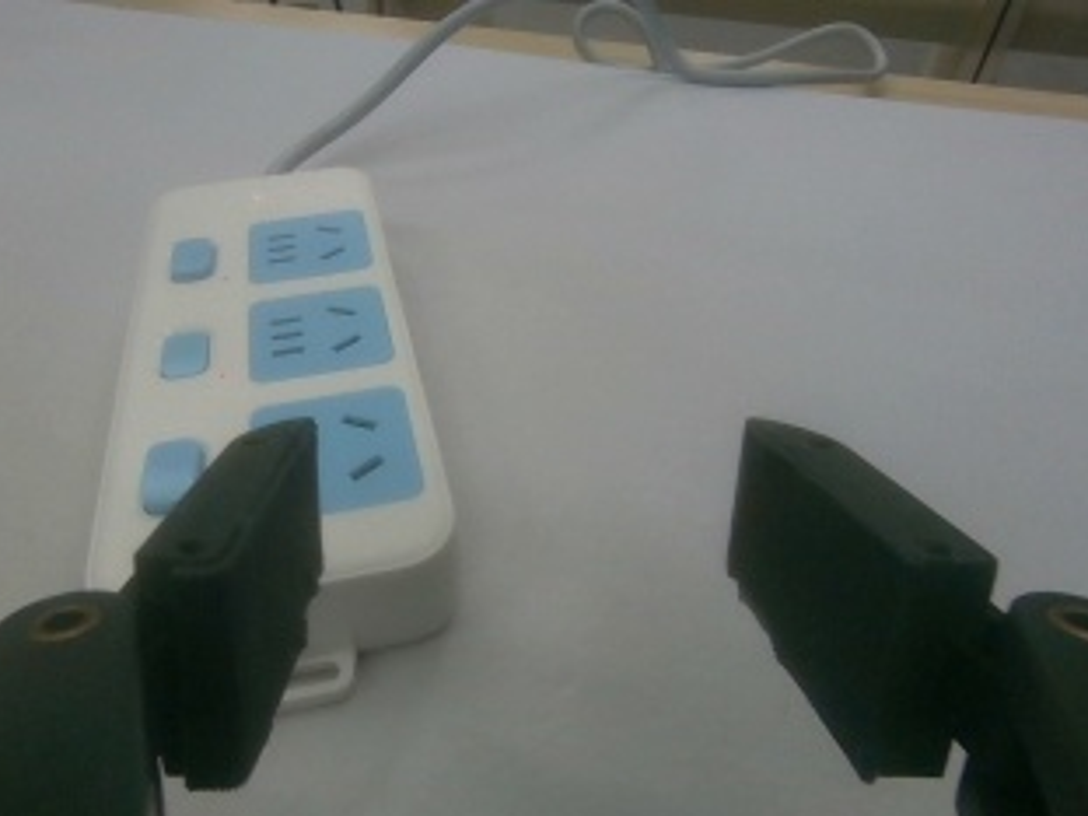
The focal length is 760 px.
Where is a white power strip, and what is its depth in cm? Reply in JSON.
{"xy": [267, 337], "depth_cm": 18.9}
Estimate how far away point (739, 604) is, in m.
0.165
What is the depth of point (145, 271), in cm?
21.6
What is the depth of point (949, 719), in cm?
6.8
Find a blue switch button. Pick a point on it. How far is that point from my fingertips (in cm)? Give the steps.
Where the fingertips would meet: pixel (520, 464), depth ≈ 11.2 cm
Blue switch button: pixel (176, 457), depth ≈ 16.2 cm
Forward = object depth - fingertip depth = 16.2 - 11.2 = 5.0 cm
Right of the fingertips ≈ -6.9 cm
Down from the fingertips ≈ 0.1 cm
Total distance = √(forward² + right² + down²) = √(5.0² + (-6.9)² + 0.1²) = 8.5 cm
